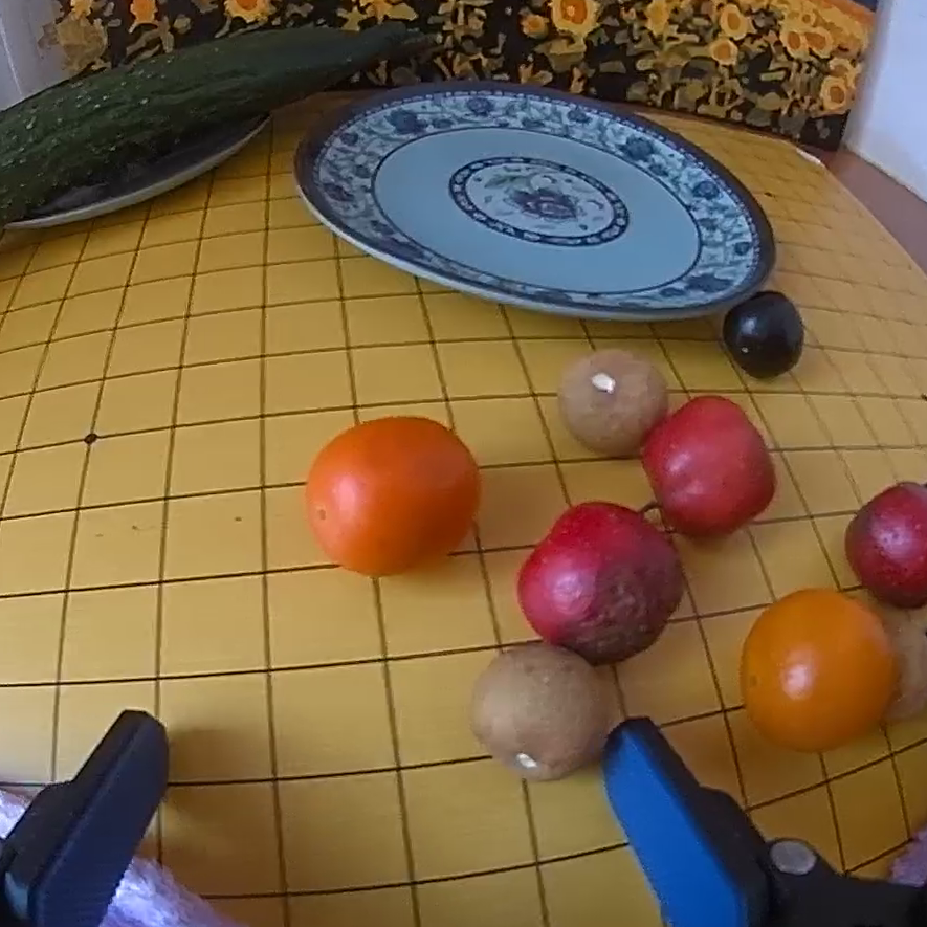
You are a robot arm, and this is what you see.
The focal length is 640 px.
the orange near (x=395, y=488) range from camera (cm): 11.6
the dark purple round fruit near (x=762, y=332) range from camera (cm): 15.6
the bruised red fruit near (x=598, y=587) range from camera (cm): 10.7
